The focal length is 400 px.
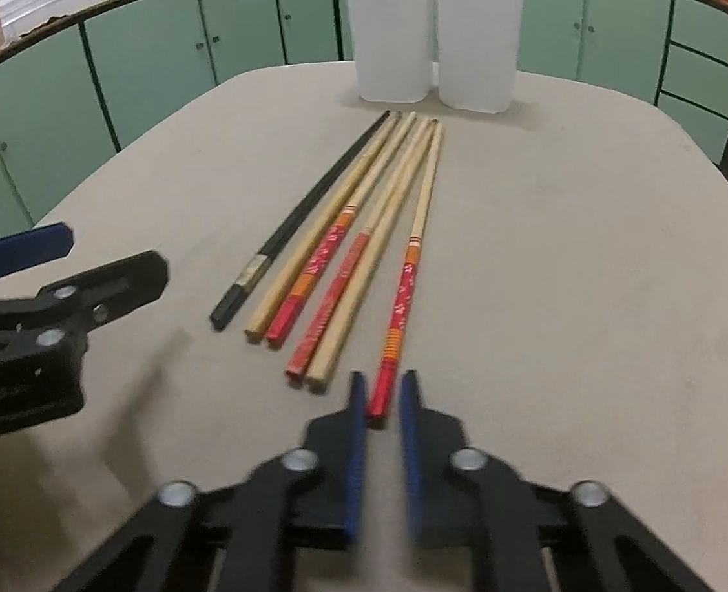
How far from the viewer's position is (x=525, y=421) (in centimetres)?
11.7

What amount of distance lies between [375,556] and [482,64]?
33.0 cm

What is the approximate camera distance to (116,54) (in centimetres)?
101.5

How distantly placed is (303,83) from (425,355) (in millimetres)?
381

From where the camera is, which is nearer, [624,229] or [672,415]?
[672,415]

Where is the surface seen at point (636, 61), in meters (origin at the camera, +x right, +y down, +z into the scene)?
(1.102, -0.958, 1.120)

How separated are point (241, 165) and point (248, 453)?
0.688ft

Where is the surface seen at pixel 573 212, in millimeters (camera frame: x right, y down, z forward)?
(115, -46, 193)

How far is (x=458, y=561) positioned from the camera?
0.09m

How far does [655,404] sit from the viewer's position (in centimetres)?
11.2

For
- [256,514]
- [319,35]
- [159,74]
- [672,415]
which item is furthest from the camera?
[319,35]

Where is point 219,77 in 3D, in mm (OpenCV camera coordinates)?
(-613, -904, 1402)

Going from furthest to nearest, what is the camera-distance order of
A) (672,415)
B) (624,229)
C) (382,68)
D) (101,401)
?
(382,68) → (624,229) → (101,401) → (672,415)

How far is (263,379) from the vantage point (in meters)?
0.14

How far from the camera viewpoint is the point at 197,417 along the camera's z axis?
0.421 feet

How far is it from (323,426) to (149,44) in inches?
62.63

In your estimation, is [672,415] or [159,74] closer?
[672,415]

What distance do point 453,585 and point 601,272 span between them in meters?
0.14

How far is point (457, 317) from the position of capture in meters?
0.15

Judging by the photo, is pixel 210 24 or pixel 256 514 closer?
pixel 256 514

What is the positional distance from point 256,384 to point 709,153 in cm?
192.5

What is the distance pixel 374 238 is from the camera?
0.18 meters

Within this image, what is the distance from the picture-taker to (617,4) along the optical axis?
3.294ft
